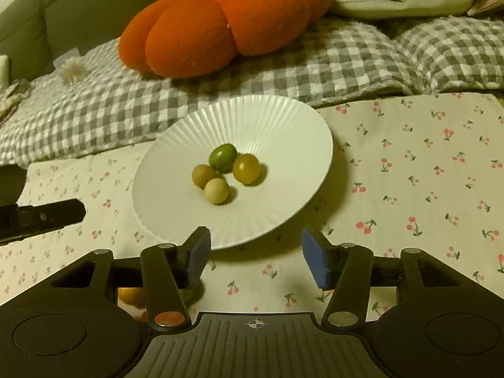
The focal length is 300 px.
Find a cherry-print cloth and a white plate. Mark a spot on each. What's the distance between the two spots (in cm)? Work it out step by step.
Cherry-print cloth: pixel (435, 173), depth ≈ 24.9 cm
White plate: pixel (269, 126), depth ≈ 33.3 cm
Difference in the image plane ≈ 16.7 cm
Depth difference = 33.3 − 24.9 = 8.4 cm
Total distance = √(difference in the image plane² + depth difference²) = √(16.7² + 8.4²) = 18.7 cm
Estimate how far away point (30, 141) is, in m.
0.465
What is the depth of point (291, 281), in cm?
21.8
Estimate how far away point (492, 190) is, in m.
0.210
